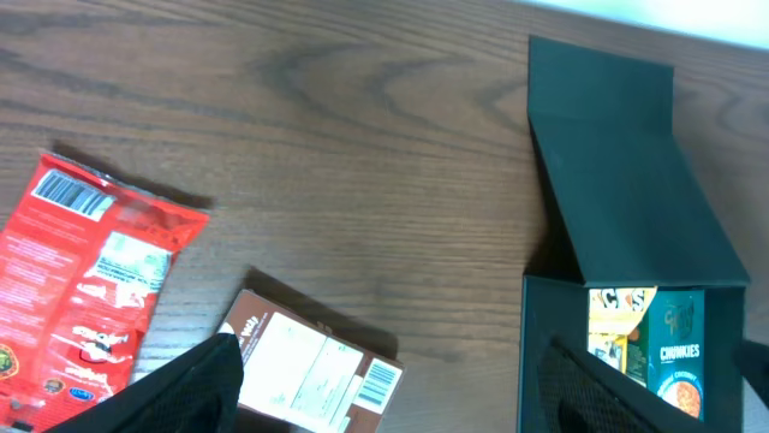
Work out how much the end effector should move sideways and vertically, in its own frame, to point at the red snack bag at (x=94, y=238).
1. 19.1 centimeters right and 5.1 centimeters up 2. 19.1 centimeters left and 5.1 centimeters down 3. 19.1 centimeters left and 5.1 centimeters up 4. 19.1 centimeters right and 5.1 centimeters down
2.
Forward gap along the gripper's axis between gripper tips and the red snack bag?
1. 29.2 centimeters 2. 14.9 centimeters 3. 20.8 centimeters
2.
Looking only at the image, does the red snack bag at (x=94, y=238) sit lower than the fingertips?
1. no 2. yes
1.
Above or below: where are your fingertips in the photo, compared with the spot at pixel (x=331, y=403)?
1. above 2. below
1.
